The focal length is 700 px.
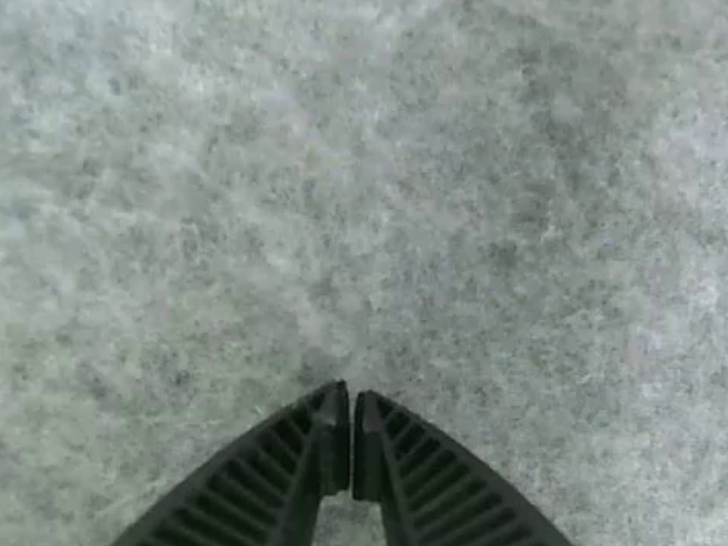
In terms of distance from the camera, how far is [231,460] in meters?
0.102

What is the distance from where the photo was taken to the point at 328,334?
0.131 m

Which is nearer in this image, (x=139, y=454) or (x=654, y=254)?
(x=139, y=454)

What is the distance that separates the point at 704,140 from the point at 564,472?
7.7 centimetres

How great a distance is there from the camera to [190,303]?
0.412ft

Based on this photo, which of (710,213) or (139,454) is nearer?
(139,454)

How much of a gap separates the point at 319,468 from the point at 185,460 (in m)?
0.029

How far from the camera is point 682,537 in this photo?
14.4cm

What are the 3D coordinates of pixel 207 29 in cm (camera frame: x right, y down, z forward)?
(-2.8, -4.4, 12.9)

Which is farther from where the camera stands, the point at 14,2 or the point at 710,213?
the point at 710,213

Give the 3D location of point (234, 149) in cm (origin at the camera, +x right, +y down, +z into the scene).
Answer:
(-2.3, -2.2, 12.8)

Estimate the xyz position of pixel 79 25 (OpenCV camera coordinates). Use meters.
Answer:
(-0.049, -0.043, 0.124)

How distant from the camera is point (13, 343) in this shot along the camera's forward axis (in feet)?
0.393

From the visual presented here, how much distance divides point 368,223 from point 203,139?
34 millimetres

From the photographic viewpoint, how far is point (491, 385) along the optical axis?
138 mm

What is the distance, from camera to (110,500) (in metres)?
0.122

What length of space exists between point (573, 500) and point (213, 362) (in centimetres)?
7.7

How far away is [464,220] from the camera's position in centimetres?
13.7

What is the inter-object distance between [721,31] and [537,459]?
0.327 feet

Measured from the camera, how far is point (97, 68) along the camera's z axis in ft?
0.409
